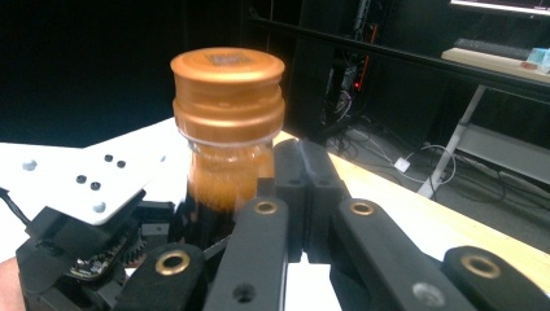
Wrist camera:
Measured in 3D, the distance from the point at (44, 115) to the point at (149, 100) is 0.36 meters.
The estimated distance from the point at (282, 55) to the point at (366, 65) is 0.74 meters.
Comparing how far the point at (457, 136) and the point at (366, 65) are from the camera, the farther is the point at (366, 65).
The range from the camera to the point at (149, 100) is 1.16 meters.
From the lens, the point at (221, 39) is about 1.32 meters away.
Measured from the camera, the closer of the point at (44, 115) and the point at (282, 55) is the point at (44, 115).
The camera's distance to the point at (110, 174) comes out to 0.14 meters.
